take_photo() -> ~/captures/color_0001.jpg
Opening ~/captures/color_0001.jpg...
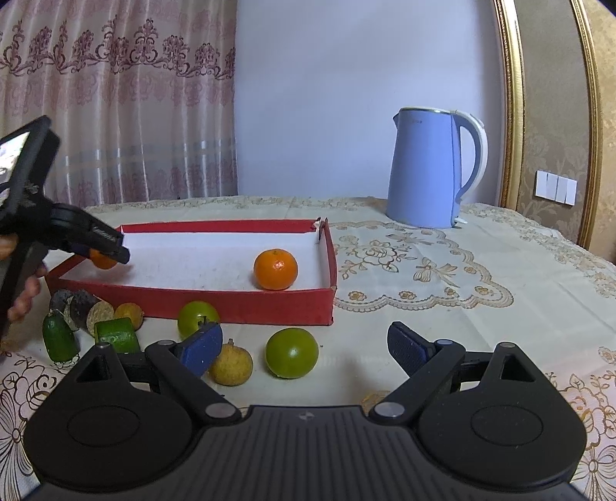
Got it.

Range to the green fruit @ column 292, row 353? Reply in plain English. The z-distance from the camera to the green fruit @ column 292, row 353 is 16.7 centimeters.
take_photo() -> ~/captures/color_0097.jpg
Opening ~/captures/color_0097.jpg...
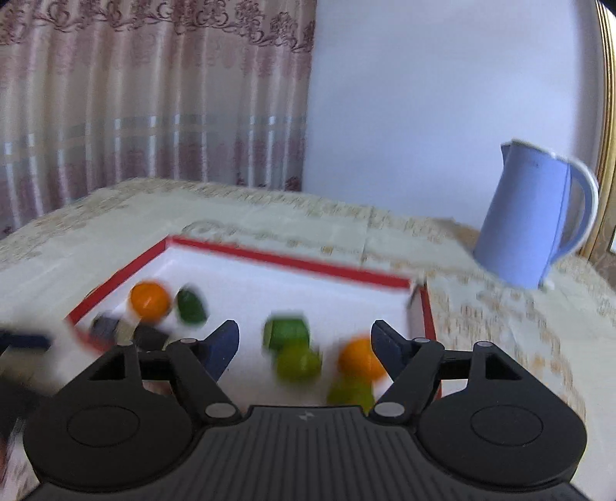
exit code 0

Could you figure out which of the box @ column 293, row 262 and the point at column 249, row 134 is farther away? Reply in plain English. Checking the box @ column 293, row 262 against the point at column 249, row 134, the farther from the camera turns out to be the point at column 249, row 134.
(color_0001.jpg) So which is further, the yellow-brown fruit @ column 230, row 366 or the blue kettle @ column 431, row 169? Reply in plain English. Seen from the camera, of the yellow-brown fruit @ column 230, row 366 and the blue kettle @ column 431, row 169 the further one is the blue kettle.
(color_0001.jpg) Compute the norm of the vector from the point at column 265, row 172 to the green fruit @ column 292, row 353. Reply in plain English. The straight-line distance between the point at column 265, row 172 and the green fruit @ column 292, row 353 is 128.3 centimeters.
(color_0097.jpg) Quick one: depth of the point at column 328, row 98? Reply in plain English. The point at column 328, row 98 is at a depth of 113.8 centimeters.
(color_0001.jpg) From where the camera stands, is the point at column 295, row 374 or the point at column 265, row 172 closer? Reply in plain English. Out of the point at column 295, row 374 and the point at column 265, row 172, closest to the camera is the point at column 295, row 374.
